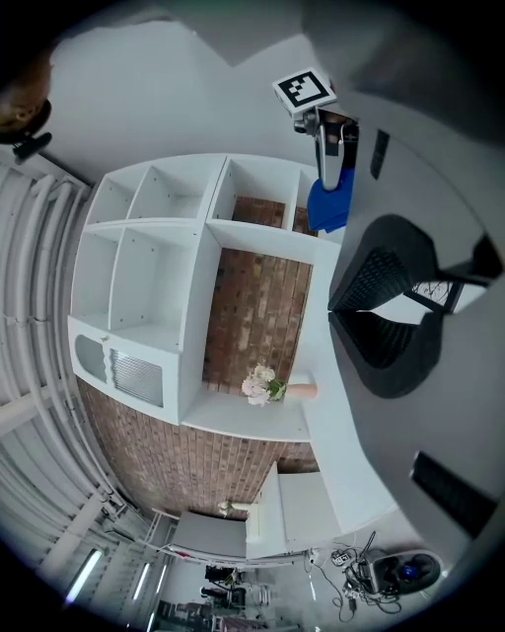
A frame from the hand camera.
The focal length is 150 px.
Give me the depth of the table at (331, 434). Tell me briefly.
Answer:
The depth is 14 inches.
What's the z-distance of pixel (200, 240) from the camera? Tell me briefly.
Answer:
It's 16 inches away.
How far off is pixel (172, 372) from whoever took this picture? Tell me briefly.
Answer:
Maybe 17 inches.
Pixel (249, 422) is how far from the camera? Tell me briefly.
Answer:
The depth is 21 inches.
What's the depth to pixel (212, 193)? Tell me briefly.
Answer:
Around 15 inches.
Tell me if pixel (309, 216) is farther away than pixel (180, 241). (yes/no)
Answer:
no
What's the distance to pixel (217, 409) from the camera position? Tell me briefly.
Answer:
I'd say 22 inches.
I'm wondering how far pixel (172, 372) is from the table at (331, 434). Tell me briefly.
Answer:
21 inches or so.
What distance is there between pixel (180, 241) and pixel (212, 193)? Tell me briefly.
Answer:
10 inches
